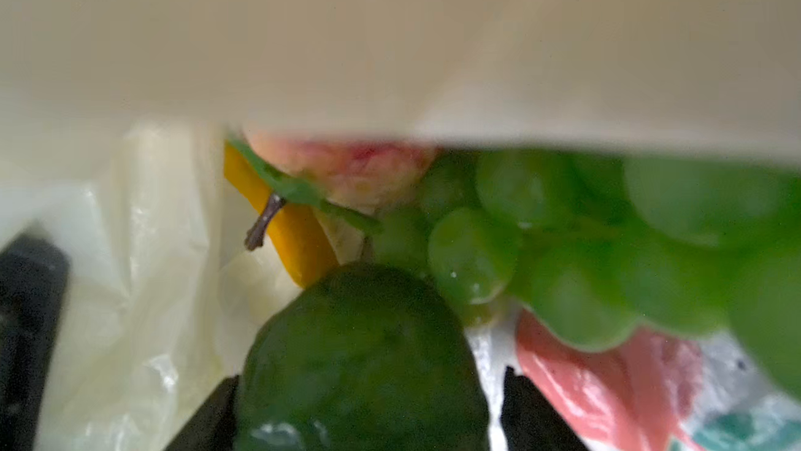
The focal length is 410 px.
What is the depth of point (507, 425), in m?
0.078
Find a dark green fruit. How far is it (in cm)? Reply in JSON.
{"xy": [361, 379], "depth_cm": 7.3}
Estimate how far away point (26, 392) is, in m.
0.094
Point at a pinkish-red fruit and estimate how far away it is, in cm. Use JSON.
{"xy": [344, 169], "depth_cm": 7.5}
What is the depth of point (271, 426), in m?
0.073
